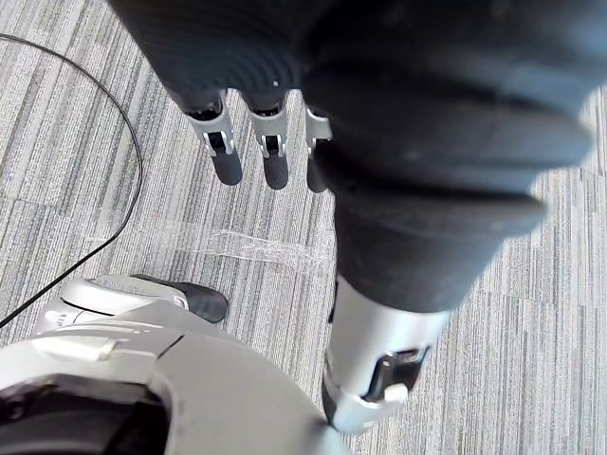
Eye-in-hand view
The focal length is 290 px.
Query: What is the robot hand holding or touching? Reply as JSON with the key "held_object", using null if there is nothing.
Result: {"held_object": null}
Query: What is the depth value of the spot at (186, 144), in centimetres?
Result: 58.5
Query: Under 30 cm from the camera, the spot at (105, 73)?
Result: no
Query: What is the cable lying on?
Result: The cable is lying on the carpet.
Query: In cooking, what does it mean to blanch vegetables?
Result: Boil briefly, then cool in ice water
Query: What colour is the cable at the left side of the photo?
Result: The cable is black.
